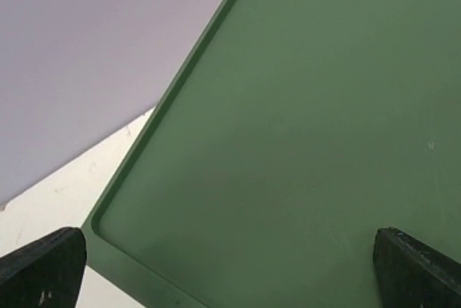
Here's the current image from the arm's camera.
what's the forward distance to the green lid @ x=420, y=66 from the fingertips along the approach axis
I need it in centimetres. That'd be 5.6 cm.
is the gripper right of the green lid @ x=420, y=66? No
